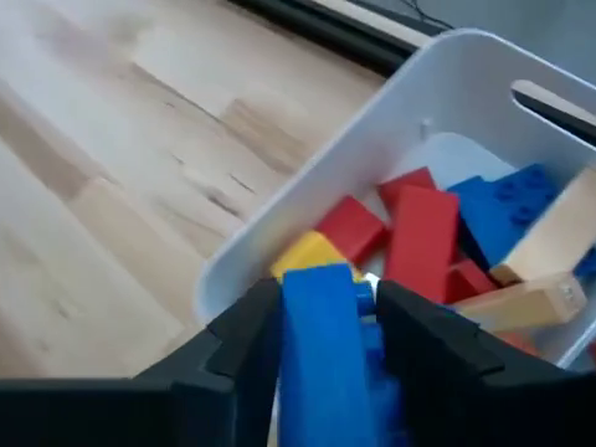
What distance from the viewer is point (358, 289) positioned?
100 mm

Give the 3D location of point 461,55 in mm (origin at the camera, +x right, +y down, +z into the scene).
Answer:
(83, -86, 207)

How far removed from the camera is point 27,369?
0.282 metres

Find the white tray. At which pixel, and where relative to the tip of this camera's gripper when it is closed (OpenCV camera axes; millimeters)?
(299, 212), offset (-8, -25, 102)

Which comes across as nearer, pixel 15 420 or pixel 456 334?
pixel 15 420

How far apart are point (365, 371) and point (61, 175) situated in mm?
337

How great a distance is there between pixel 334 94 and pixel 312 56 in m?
0.042

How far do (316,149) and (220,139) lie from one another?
77 mm

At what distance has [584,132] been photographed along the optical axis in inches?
7.88

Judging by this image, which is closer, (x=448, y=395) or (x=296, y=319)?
(x=448, y=395)

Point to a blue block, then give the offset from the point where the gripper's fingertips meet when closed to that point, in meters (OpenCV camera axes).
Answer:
(323, 342), offset (-0.003, 0.007, -0.020)

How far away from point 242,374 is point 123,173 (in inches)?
11.74

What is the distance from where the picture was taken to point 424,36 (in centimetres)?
29.3

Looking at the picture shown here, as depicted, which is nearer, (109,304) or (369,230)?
(369,230)

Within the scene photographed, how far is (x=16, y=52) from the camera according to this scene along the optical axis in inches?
15.84

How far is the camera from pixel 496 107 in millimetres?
222

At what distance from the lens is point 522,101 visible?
0.710 ft

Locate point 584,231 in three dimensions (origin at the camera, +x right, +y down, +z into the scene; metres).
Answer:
(0.134, 0.004, 0.189)

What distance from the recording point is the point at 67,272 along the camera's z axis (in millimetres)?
302
